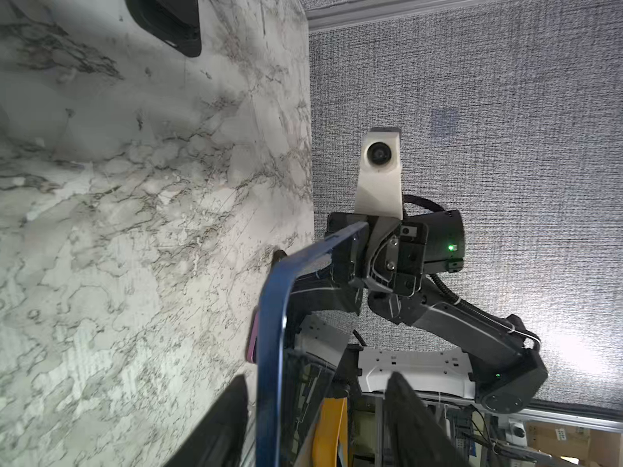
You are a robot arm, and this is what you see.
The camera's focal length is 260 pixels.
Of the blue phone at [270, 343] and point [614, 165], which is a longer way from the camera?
point [614, 165]

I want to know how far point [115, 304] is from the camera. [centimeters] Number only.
18.6

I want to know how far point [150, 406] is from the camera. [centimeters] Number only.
21.2

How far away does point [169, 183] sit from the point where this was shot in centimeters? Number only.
23.4

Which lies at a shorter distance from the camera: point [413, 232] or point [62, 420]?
point [62, 420]

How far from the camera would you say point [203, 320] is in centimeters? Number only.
27.8

